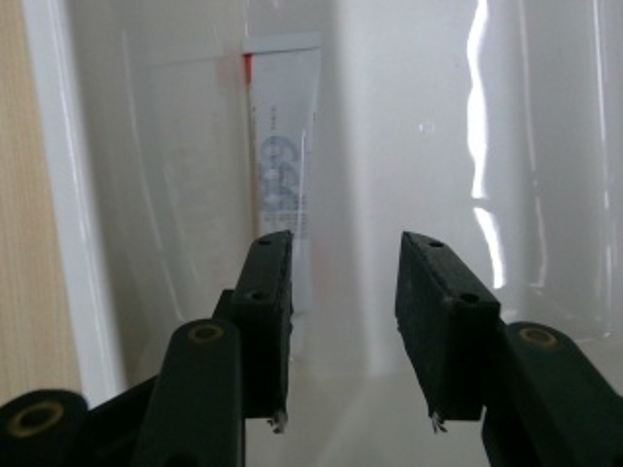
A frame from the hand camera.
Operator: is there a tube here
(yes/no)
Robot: yes
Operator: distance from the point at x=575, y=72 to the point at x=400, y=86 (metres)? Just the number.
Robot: 0.078
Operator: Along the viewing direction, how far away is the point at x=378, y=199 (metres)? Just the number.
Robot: 0.195
